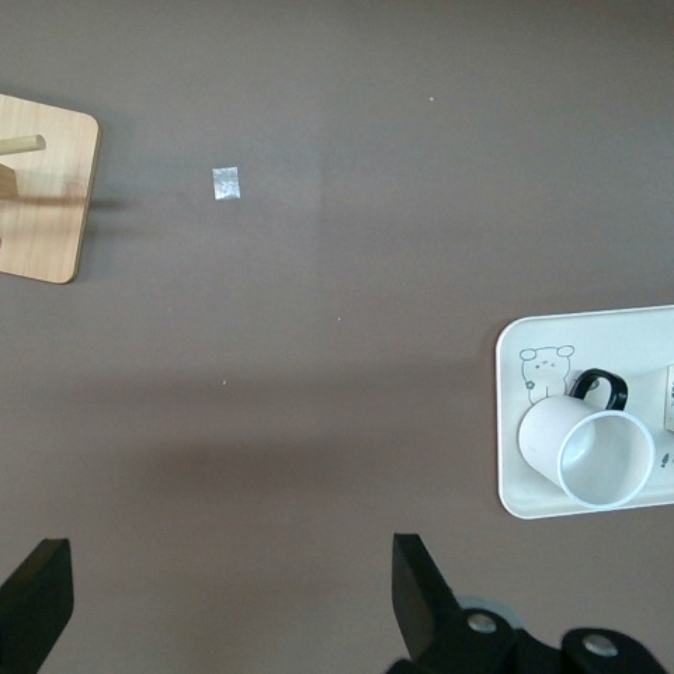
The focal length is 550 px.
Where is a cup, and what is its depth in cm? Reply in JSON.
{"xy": [594, 452], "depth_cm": 57.7}
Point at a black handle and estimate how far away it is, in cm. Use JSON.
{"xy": [619, 386], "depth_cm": 51.1}
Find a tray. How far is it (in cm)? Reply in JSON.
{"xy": [632, 343], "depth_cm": 57.0}
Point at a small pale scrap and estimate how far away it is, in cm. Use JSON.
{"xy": [226, 183], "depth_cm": 52.1}
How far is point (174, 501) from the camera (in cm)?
56.1
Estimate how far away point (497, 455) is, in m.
0.58
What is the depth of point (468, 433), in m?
0.57
